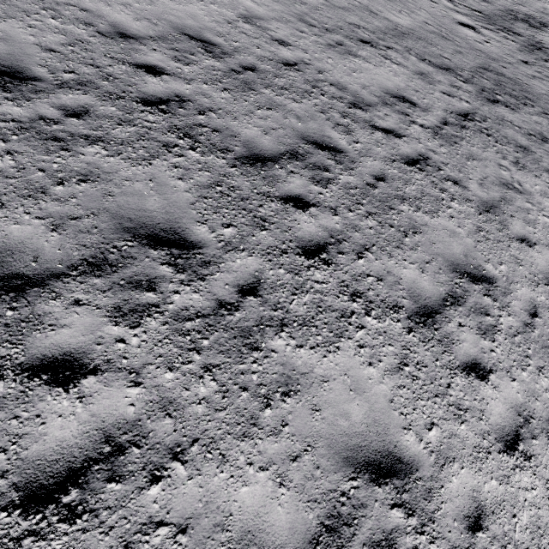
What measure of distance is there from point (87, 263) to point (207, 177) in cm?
227

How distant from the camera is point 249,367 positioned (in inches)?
135

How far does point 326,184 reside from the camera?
546 cm

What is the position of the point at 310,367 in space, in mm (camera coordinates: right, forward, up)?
(486, 3662, -1242)

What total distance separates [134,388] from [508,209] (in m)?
8.92

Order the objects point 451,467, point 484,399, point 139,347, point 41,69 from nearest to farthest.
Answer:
point 139,347, point 451,467, point 484,399, point 41,69

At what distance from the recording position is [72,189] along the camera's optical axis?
12.7ft

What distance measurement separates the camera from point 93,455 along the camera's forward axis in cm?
267

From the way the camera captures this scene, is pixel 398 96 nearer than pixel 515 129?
Yes

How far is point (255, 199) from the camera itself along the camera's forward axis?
187 inches

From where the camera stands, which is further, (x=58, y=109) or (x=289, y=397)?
(x=58, y=109)

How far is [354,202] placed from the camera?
545 centimetres

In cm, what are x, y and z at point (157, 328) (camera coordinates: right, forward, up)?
(-143, 335, -66)

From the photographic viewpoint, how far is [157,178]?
437 centimetres

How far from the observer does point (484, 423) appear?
4.11 metres

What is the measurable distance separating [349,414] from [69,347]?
3416 mm

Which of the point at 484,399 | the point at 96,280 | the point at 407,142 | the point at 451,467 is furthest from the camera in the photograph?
the point at 407,142

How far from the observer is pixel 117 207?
3945mm

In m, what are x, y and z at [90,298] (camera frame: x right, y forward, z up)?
(-2.21, 3.29, -0.28)

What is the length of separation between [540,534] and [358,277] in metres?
4.14

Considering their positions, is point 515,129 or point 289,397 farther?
point 515,129

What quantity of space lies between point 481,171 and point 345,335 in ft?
22.2

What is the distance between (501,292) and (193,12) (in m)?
9.85
